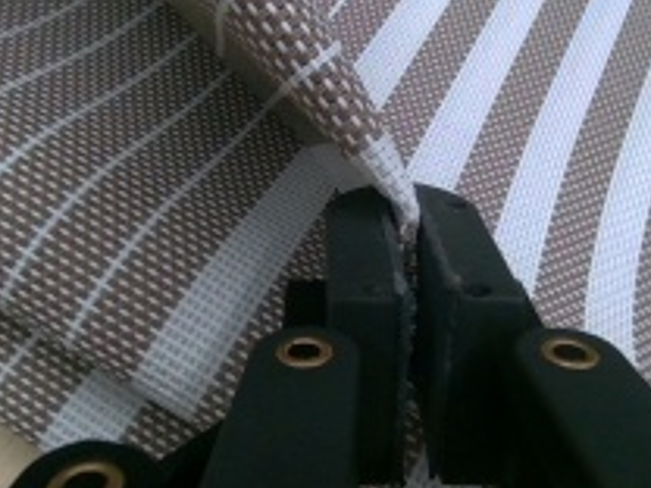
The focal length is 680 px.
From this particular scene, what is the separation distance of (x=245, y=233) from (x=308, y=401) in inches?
1.98

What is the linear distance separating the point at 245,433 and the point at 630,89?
0.527 feet

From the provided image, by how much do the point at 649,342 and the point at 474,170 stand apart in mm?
53

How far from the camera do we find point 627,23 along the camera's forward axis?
191 millimetres

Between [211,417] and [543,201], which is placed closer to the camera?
[211,417]

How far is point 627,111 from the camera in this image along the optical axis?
0.177 meters

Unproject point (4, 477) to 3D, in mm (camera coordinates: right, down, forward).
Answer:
(-58, 42, 126)

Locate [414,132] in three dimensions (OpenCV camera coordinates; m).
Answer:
(0.022, -0.027, 0.163)

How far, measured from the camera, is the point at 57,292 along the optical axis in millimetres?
117

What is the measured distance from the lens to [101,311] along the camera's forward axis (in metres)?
0.117

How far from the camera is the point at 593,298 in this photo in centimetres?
14.6

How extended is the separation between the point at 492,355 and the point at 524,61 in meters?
0.122

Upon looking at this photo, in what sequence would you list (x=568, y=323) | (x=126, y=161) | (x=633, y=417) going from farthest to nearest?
(x=568, y=323) > (x=126, y=161) > (x=633, y=417)

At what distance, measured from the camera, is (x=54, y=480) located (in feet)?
0.198

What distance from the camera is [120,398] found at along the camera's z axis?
102 mm

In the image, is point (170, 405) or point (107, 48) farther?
point (107, 48)

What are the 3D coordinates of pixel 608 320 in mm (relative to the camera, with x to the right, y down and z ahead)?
(59, 16, 142)

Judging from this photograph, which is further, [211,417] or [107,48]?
[107,48]

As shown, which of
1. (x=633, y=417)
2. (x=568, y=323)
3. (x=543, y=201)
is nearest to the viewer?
(x=633, y=417)

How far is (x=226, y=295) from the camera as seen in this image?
0.100m

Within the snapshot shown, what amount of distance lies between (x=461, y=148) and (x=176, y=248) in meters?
0.085

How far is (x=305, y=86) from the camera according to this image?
0.302 feet

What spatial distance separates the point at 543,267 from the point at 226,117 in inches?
2.92
